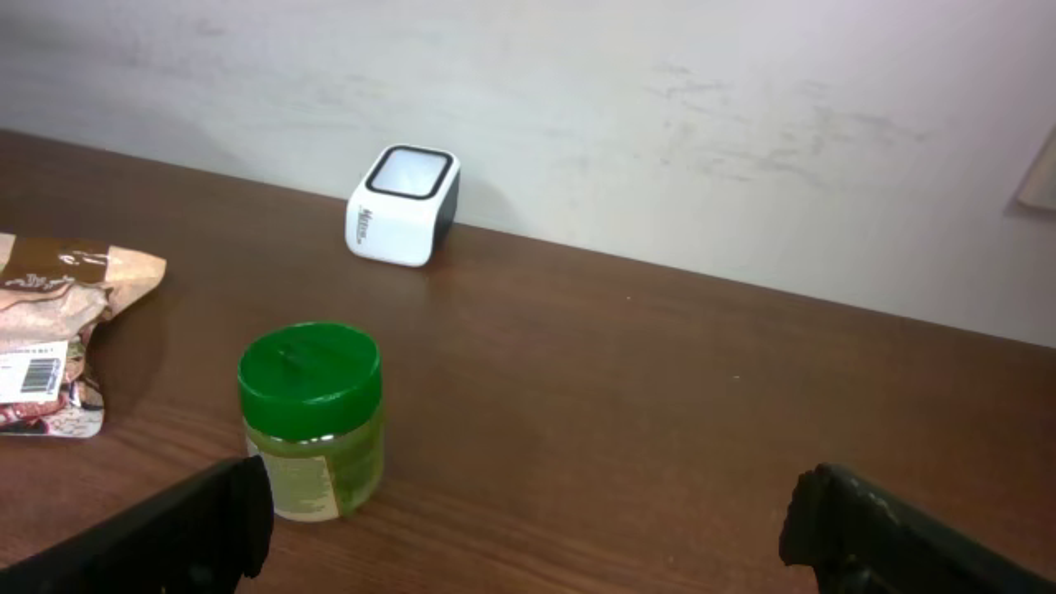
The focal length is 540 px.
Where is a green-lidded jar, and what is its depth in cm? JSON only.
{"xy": [309, 368], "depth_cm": 25.5}
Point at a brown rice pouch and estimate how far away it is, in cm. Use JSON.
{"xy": [71, 279], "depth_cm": 41.5}
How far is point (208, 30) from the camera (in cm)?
61.9
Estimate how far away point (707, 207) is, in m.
0.579
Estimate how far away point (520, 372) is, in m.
0.414
